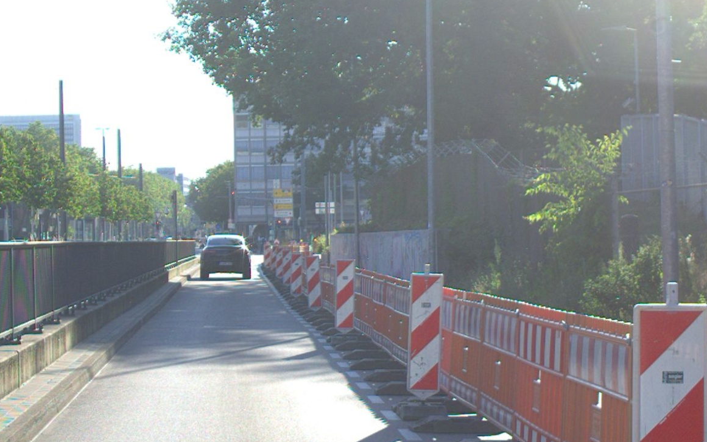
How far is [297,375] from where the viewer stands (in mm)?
24206

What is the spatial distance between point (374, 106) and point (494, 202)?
1883cm

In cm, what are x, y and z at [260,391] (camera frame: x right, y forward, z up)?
(-96, 2153, -175)

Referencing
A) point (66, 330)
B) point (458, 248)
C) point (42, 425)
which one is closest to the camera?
point (42, 425)

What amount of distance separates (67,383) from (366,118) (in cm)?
5014

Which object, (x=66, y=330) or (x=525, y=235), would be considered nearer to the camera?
(x=66, y=330)

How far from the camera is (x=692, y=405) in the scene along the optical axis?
8016 millimetres

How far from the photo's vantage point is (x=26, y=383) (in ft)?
60.5

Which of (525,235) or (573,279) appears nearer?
(573,279)

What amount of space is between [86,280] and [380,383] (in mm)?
7023

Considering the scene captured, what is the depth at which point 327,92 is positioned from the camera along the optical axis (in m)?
69.6

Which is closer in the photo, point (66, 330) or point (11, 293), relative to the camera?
point (11, 293)

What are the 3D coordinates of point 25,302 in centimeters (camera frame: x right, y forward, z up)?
(-321, 2029, -80)

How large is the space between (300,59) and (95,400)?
173 ft

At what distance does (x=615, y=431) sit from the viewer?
38.3ft

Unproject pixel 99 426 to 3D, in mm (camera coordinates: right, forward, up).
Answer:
(-2097, 17131, -1687)

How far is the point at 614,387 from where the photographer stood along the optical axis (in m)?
11.8

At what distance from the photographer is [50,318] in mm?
22892

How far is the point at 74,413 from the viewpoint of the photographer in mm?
18252

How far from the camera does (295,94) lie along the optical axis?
2727 inches

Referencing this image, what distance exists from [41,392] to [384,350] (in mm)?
9640

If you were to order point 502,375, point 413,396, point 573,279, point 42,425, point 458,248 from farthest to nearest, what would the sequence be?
point 458,248, point 573,279, point 413,396, point 502,375, point 42,425

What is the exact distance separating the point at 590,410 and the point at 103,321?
17024mm
